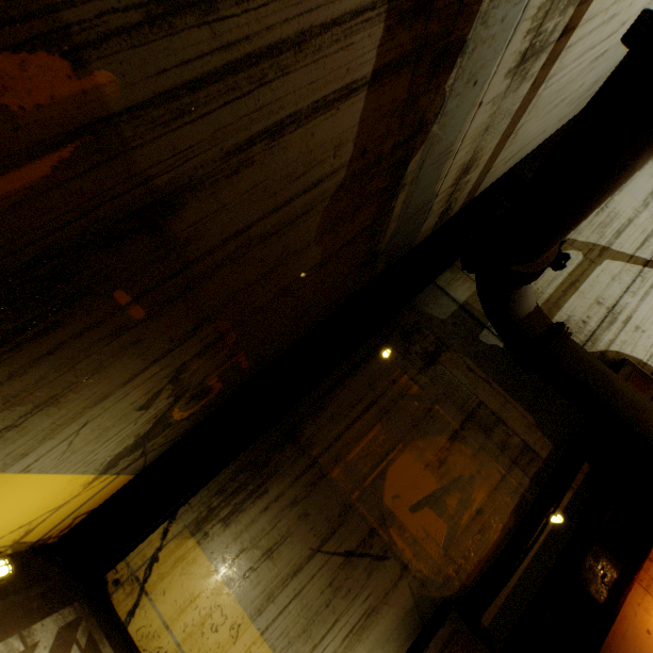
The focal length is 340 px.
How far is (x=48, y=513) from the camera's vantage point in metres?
2.55

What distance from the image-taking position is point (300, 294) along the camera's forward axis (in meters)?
2.98

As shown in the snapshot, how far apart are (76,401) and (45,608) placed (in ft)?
6.11

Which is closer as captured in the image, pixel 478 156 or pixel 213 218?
pixel 213 218

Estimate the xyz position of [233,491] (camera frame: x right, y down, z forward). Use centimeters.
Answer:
(-94, 168, 347)

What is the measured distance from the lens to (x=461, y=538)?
3.42 m

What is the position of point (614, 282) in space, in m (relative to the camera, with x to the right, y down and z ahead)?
(4.10, -0.62, 4.82)

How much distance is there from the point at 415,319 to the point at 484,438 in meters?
1.60

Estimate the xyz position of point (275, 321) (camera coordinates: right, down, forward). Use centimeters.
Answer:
(-45, -4, 300)

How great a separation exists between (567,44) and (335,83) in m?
3.24

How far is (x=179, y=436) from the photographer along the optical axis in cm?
336

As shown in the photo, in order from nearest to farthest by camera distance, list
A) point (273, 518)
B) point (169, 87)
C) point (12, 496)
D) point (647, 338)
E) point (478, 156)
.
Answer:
point (169, 87)
point (12, 496)
point (273, 518)
point (478, 156)
point (647, 338)

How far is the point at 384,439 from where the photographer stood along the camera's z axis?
12.3 feet

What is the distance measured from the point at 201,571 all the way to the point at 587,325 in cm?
535

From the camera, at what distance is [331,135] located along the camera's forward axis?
69.5 inches

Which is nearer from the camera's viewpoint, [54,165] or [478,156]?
[54,165]

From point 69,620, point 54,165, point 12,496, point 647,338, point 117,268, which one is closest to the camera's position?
point 54,165

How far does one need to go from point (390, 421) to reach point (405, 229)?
7.06 ft

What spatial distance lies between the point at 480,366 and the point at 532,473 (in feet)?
4.12

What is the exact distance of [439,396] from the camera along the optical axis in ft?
13.1

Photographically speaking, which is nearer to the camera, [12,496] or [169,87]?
[169,87]

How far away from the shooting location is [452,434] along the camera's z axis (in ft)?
12.6

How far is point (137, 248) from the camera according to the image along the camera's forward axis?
4.63ft
